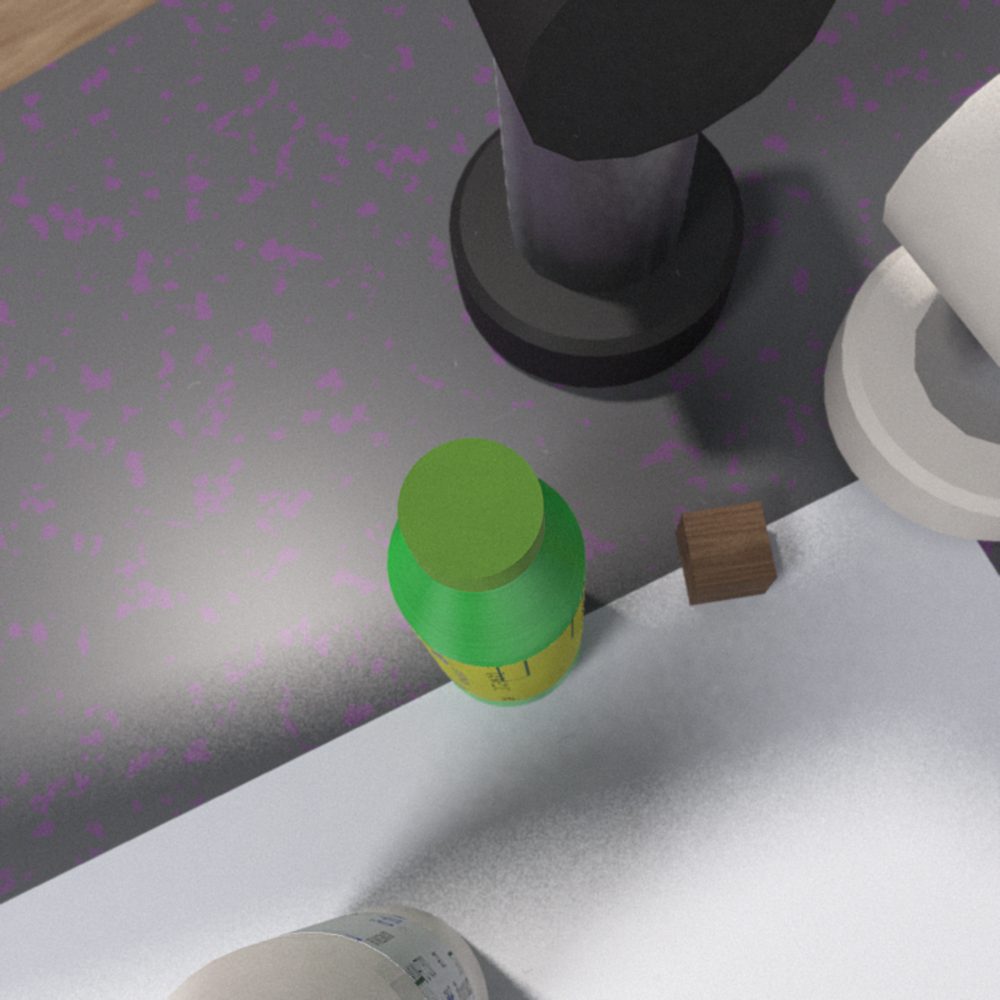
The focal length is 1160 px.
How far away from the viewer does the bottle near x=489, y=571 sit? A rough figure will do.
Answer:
233 millimeters
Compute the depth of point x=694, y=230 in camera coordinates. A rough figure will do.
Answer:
377 millimeters
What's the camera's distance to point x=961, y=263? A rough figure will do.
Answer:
286 millimeters
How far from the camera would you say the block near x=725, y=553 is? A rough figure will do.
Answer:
356 millimeters
